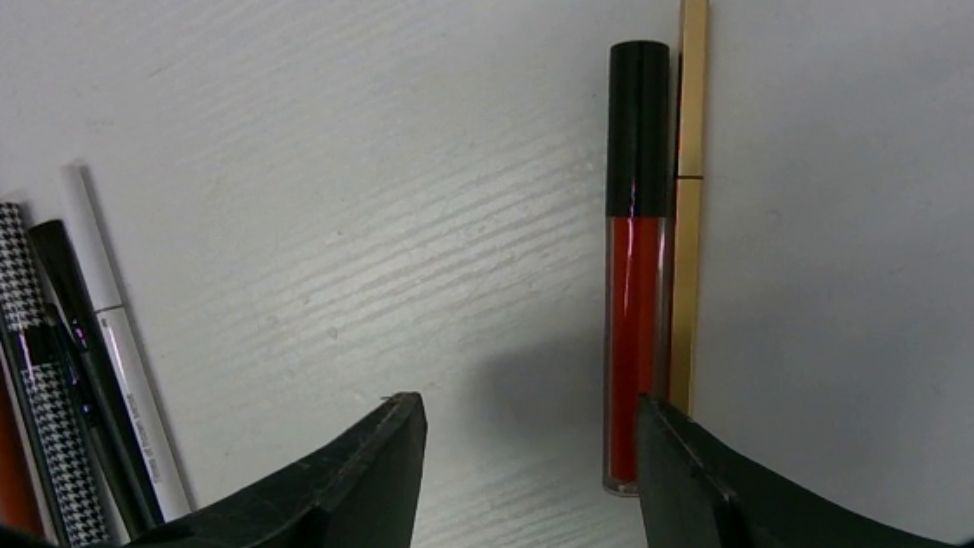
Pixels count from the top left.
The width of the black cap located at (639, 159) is 0.5 inches.
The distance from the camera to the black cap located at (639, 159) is 6.0 inches.
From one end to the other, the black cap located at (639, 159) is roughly 1.5 inches.
